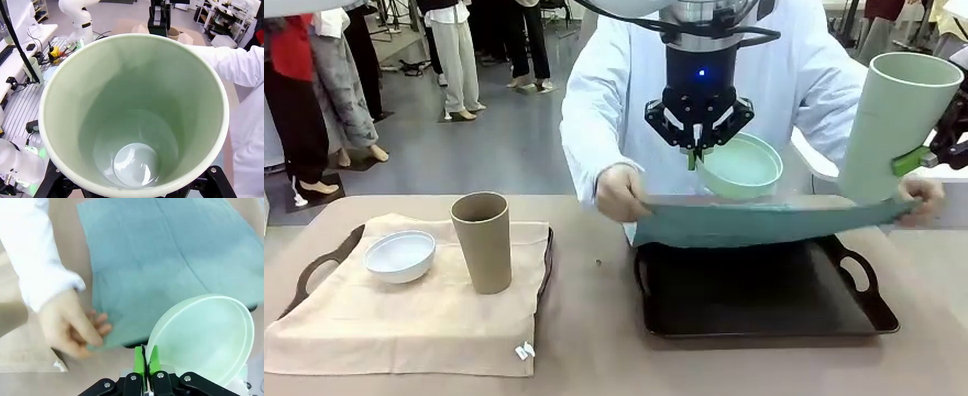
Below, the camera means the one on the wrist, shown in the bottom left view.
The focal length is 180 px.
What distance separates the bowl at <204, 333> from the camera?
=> 165 mm.
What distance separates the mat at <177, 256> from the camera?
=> 407 mm.
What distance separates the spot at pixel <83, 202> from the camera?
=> 388 mm.
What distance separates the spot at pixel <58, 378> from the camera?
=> 427 mm.
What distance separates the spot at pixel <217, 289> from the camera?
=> 378 mm.
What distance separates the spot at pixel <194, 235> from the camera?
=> 411 mm.
